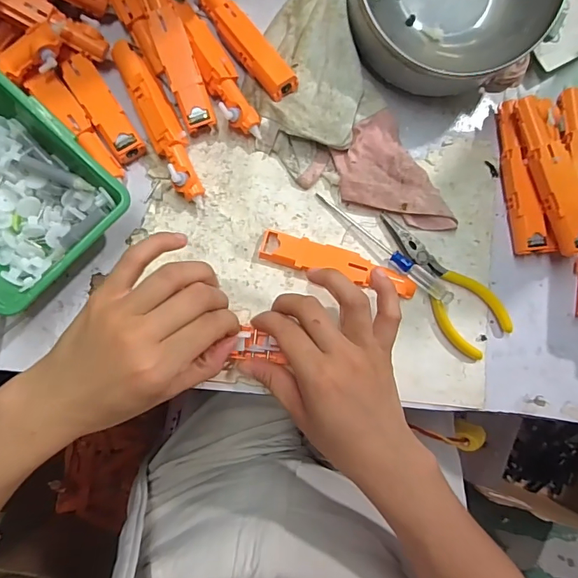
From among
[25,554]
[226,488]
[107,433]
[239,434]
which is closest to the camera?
[226,488]

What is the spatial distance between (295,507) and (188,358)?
192mm

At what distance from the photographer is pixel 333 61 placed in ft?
1.097

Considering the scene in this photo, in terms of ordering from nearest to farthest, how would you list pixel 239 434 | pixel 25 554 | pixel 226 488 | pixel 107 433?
1. pixel 226 488
2. pixel 239 434
3. pixel 25 554
4. pixel 107 433

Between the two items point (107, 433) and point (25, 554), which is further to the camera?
point (107, 433)

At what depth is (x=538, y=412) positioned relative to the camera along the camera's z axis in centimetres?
33.9

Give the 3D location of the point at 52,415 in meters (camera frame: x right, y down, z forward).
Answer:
(-0.130, 0.070, 0.246)

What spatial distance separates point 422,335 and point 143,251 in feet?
0.693

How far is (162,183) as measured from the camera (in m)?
0.335

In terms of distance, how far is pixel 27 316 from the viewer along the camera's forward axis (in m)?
0.317

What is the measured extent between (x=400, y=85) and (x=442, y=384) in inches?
9.11

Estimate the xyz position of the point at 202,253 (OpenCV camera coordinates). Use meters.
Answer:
(-0.065, -0.026, 0.332)

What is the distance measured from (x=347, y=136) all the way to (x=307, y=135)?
3.0cm

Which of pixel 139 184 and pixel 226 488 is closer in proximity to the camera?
pixel 139 184

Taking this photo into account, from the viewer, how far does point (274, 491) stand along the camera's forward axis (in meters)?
0.378

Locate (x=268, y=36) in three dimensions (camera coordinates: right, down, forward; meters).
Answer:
(-0.016, -0.198, 0.349)

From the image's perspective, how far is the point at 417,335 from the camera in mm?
339

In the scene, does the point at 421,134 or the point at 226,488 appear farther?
the point at 226,488

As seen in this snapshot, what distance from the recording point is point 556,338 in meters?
0.347

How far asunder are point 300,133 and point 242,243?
9.1cm

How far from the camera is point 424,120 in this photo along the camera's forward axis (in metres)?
0.359

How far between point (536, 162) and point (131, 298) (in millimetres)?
296

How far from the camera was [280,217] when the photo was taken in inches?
13.41
